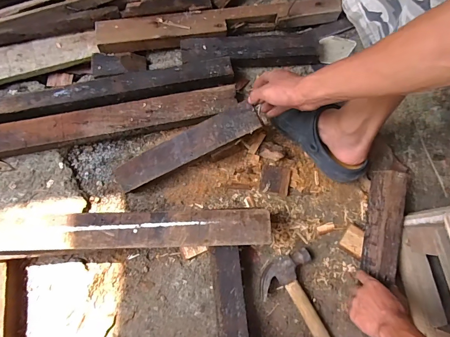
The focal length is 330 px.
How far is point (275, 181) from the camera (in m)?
0.70
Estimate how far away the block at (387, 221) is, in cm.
65.0
